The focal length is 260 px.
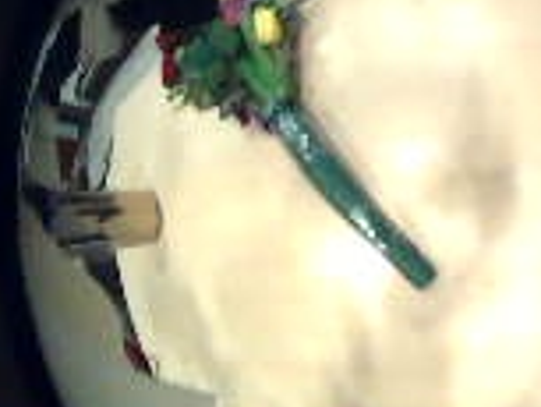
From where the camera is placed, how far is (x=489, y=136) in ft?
0.744

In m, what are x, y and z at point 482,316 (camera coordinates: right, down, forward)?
(0.223, 0.146, 0.237)

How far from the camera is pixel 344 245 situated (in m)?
0.349

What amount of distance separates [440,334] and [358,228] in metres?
0.169

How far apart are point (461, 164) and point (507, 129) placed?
0.239 ft

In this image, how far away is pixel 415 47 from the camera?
0.950 ft

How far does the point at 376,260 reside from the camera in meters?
0.322

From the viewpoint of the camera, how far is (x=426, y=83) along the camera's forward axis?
279 mm

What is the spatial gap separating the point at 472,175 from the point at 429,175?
0.170 feet

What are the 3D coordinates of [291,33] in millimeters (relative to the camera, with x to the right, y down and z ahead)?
(-1, -255, 420)

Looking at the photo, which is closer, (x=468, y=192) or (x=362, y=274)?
(x=468, y=192)

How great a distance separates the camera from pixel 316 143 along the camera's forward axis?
0.329m

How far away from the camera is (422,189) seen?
281 mm

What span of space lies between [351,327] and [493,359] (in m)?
0.194

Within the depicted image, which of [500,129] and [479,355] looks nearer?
[500,129]

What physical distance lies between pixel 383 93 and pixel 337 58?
0.093 m

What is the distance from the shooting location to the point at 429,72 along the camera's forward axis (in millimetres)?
276

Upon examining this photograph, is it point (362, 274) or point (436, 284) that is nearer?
point (436, 284)

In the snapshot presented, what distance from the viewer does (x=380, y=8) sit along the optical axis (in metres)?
0.327

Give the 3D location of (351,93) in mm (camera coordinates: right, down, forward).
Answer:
(91, -142, 344)

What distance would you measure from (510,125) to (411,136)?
124 millimetres
